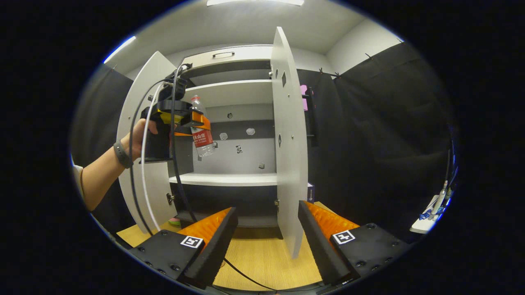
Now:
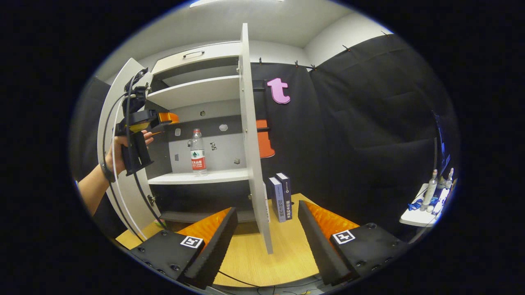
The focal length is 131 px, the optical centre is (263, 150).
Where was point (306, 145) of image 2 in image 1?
[329, 153]
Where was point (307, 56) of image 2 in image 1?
[329, 63]
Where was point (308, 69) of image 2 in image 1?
[332, 76]
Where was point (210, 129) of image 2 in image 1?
[236, 132]
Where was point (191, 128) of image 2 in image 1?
[217, 130]
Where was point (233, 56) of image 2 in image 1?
[264, 59]
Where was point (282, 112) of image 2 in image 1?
[310, 120]
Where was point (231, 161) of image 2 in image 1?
[255, 166]
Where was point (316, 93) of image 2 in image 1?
[341, 102]
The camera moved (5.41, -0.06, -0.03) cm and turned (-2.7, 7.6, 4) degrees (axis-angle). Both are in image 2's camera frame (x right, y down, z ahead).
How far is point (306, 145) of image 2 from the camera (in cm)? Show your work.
Match in image 1: (329, 153)
Lens distortion: too large to triangulate
Depth ~ 103.9 cm
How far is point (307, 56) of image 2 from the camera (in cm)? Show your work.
Match in image 1: (329, 63)
Lens distortion: too large to triangulate
Depth ~ 156.7 cm
